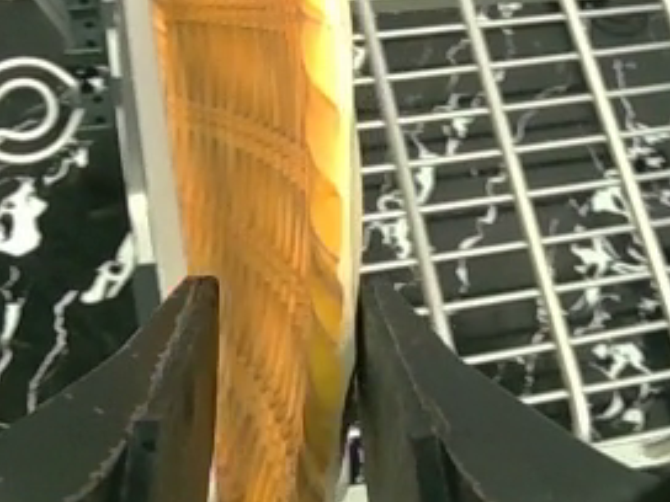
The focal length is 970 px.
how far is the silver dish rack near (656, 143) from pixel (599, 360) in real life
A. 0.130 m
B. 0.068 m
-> A
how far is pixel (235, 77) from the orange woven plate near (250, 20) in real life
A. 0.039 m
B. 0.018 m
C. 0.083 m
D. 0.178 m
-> B
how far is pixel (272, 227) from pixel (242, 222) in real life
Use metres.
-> 0.020 m
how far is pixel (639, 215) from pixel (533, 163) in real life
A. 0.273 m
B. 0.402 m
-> A
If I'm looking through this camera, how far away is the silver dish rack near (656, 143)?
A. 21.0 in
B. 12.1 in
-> A
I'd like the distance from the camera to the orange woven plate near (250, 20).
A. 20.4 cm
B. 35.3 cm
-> A
